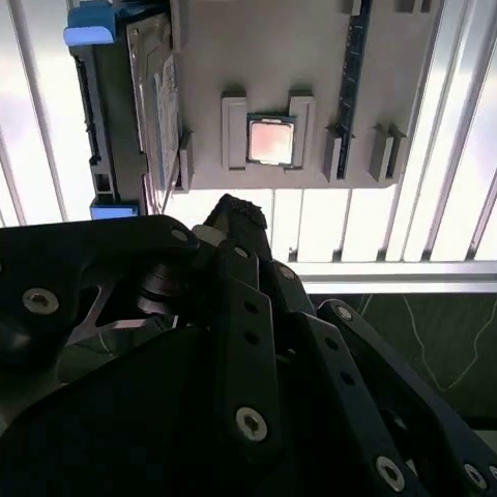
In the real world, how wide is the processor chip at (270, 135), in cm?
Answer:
Roughly 3.2 cm.
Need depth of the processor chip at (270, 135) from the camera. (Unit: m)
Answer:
The depth is 0.299 m.
